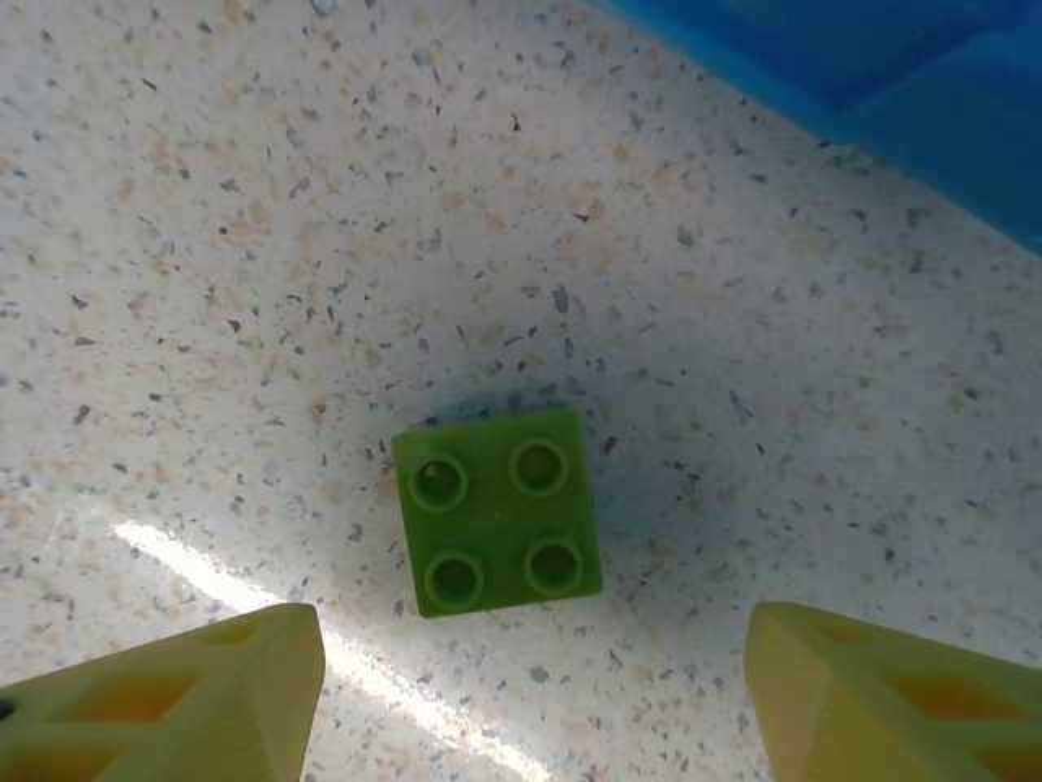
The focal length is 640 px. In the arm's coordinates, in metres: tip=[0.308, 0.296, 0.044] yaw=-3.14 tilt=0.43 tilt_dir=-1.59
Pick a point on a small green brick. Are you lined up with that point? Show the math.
Small green brick: pixel (494, 492)
Spot straight below the gripper: (531, 605)
Offset right in the image ≈ -0.006 m
Offset up in the image ≈ 0.019 m
Image right, in the arm's axes = (cos(yaw), sin(yaw)) = (cos(-3.14), sin(-3.14)) = (-1.000, -0.002)
Image up, in the arm's axes = (-sin(yaw), cos(yaw)) = (0.002, -1.000)
Move = offset right · image right + offset up · image up = -0.006 · (-1.000, -0.002) + 0.019 · (0.002, -1.000) = (0.006, -0.019) m
Target = tip + move = (0.308, 0.296) + (0.006, -0.019) = (0.314, 0.277) m
Length of the move = √(0.006² + (-0.019)²) = 0.01992 m
Lined up (within 0.02 m)? 0.01992 < 0.02, so yes
